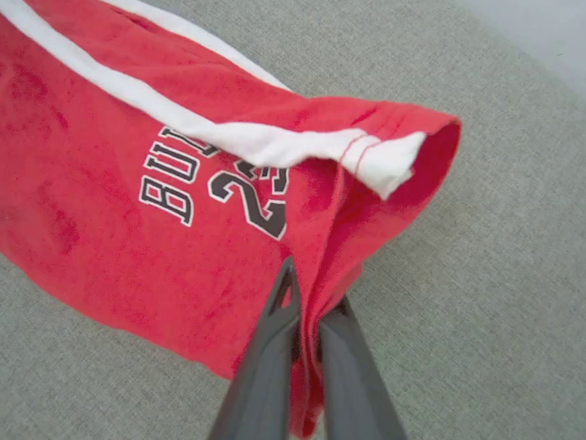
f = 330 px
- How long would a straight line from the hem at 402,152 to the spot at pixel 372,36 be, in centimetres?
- Around 15.3 cm.
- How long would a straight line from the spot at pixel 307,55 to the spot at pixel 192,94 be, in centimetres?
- Around 9.2 cm.
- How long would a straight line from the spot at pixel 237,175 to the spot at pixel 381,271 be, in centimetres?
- Around 8.7 cm.
